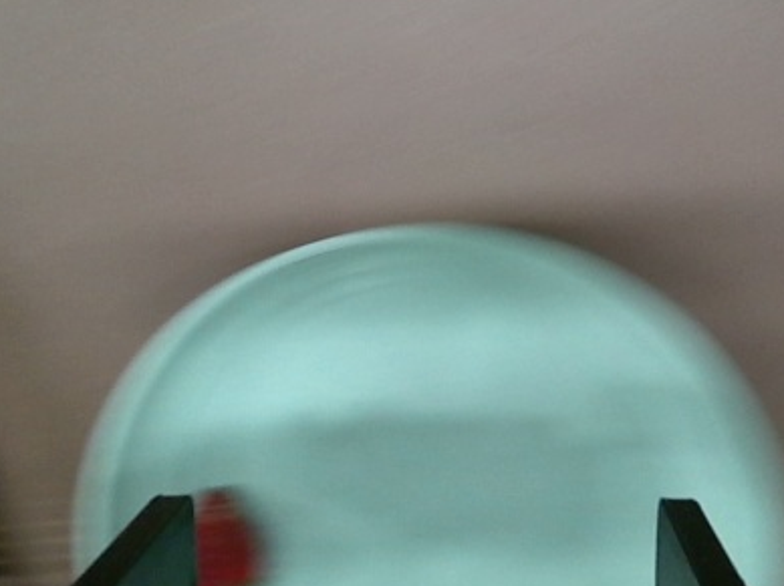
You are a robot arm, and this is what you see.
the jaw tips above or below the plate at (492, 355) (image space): below
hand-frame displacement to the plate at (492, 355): right: 1.5 cm, then up: 1.5 cm, then forward: 7.2 cm
